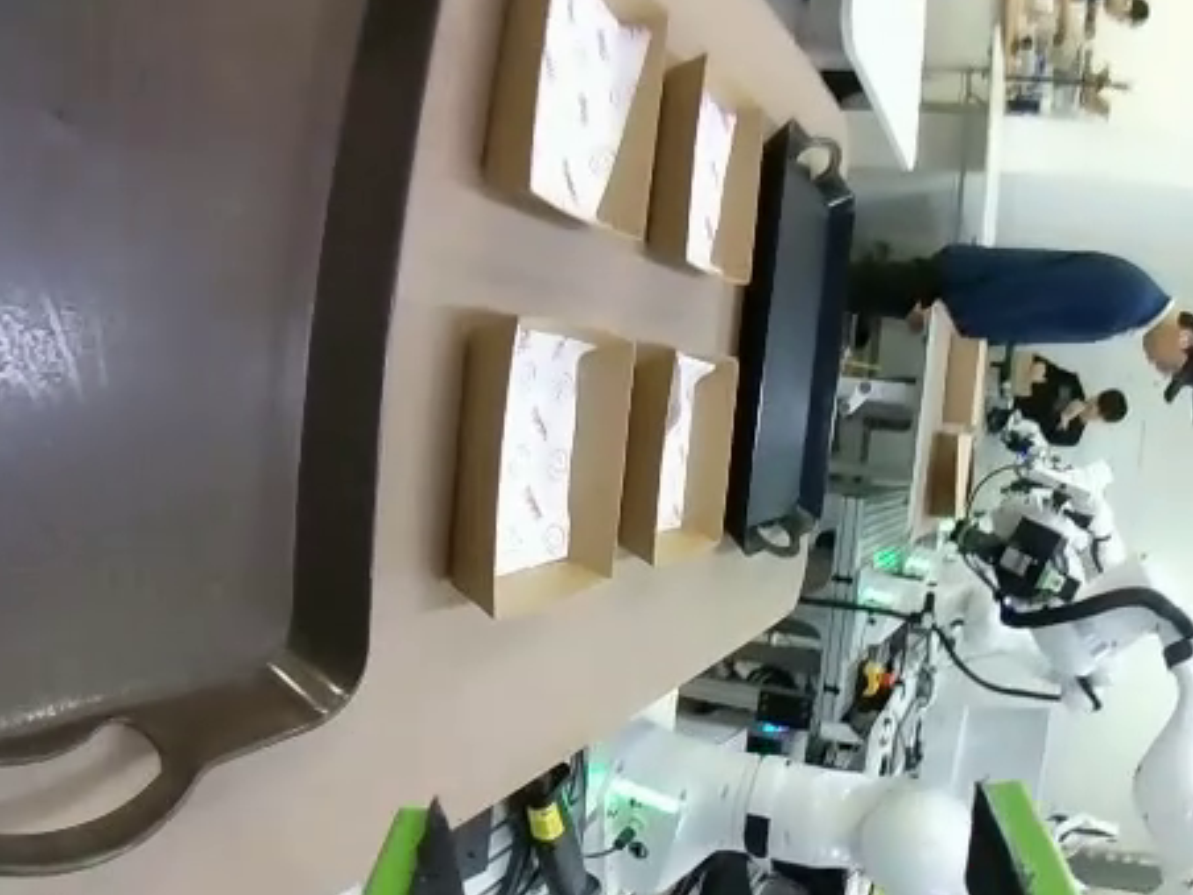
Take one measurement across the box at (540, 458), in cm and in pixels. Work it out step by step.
Physical span ~ 15.6 cm
Endpoints: (528, 611), (552, 321)
Span in the image = sqrt((552 - 528)**2 + (611 - 321)**2) = 291 px
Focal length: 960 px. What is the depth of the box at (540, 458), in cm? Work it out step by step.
Depth = focal length * physical span / span in the image = 960 * 15.6 / 291 = 51.5 cm
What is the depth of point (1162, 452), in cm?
435.5
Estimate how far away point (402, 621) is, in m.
0.425
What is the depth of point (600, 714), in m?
0.652
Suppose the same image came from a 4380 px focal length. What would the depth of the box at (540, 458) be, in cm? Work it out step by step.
Depth = focal length * physical span / span in the image = 4380 * 15.6 / 291 = 234.8 cm
